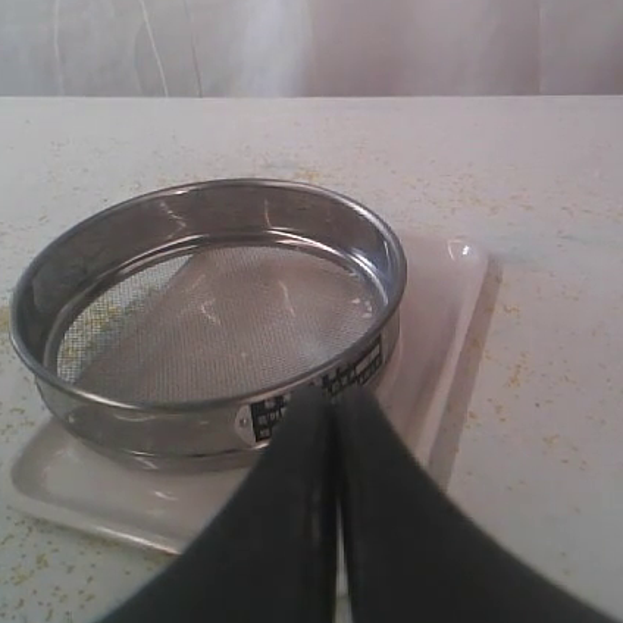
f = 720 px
**From the wrist camera view, how far is the tray at column 444, row 309 from the fingertips? Tell me briefly.**
approx 31.5 centimeters

**Is the sieve at column 203, row 423 leftwards compared to the claw?**
Yes

**How much reach is still needed along the approach axis to get level with the sieve at column 203, row 423? Tell me briefly.**
Approximately 16.3 centimeters.

